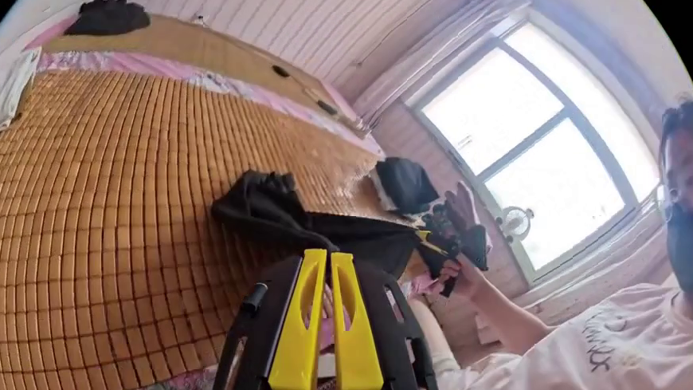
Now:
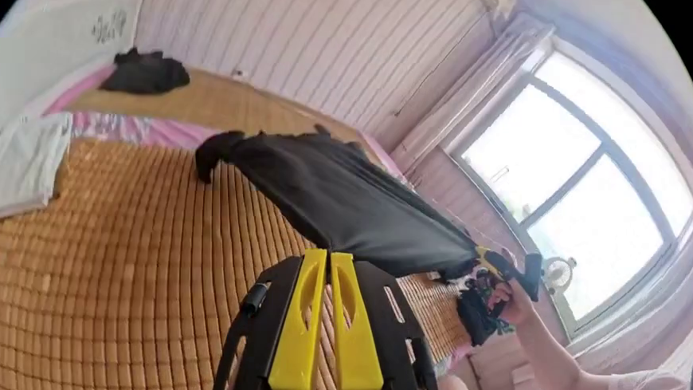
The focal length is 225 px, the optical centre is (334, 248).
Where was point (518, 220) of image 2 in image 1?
[476, 172]
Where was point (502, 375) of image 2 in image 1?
[464, 323]
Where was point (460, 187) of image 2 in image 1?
[419, 138]
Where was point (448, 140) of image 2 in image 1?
[410, 93]
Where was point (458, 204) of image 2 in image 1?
[416, 154]
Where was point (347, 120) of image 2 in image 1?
[307, 68]
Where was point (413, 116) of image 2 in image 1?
[376, 69]
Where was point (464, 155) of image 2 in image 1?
[425, 109]
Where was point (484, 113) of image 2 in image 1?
[448, 70]
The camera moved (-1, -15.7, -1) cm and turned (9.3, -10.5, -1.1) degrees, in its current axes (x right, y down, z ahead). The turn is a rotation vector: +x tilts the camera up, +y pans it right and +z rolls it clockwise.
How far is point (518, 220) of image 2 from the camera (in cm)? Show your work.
Same point in image 1: (476, 172)
Lens distortion: too large to triangulate
Depth by eye: about 168.2 cm
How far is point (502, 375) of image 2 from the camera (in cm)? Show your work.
Same point in image 1: (464, 323)
Lens distortion: too large to triangulate
Depth by eye: about 147.8 cm
